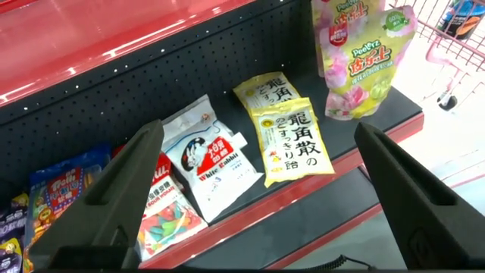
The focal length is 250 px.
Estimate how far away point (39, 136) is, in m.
0.507
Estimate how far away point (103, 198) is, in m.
0.084
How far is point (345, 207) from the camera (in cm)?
83.3
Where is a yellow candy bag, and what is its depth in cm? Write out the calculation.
Position in the image: (292, 147)
Edge pixels: (260, 147), (320, 134)
Size in the image = sqrt((320 - 260)^2 + (147 - 134)^2) = 61 px
Physical size: about 12.4 cm
Depth = focal length * physical size / size in the image = 250 * 12.4 / 61 = 50.8 cm
